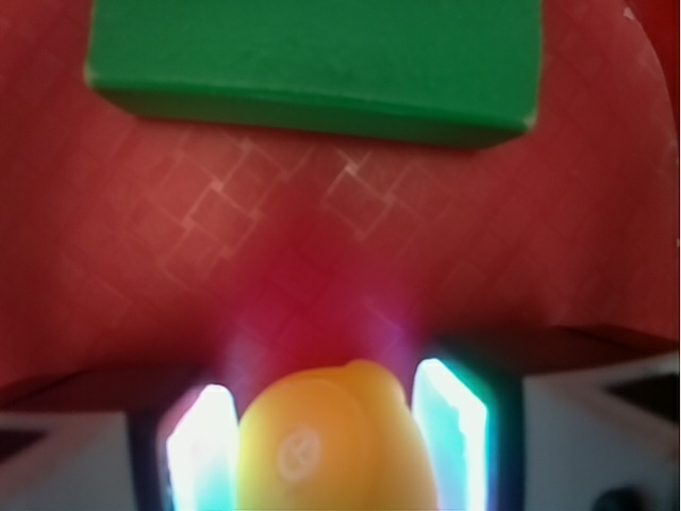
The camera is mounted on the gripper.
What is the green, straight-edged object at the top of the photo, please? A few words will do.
A green rectangular block
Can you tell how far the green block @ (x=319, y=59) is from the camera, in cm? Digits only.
5.1
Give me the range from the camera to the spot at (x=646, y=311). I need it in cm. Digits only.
7.7
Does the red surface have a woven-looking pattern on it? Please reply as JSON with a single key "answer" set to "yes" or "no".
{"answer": "yes"}
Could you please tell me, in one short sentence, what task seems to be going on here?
The gripper seems to be picking up or placing a rounded orange-yellow object.
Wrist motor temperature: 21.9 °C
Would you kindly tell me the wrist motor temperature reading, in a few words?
21.9 °C
